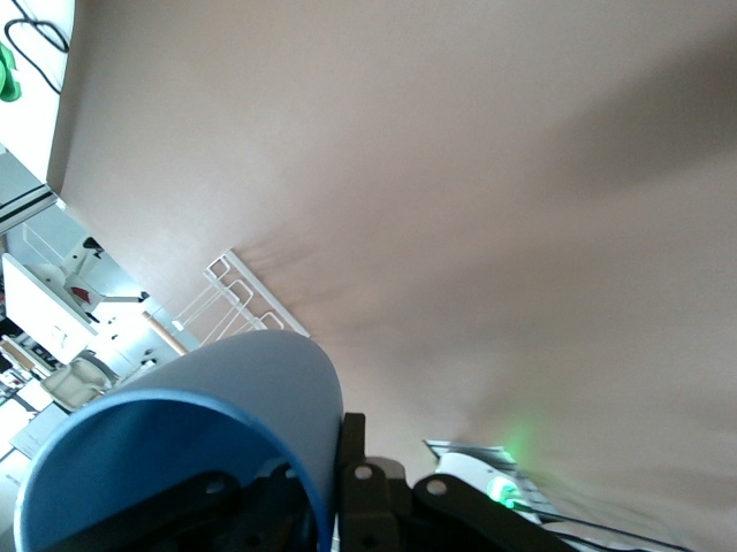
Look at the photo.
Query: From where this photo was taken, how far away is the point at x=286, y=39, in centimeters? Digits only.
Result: 46.1
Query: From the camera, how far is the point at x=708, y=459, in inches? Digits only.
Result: 21.1
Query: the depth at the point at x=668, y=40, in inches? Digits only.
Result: 12.0
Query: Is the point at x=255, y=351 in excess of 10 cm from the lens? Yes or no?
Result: Yes
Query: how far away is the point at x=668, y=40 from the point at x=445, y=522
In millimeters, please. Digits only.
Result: 354
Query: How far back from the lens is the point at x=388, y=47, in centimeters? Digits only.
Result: 40.9
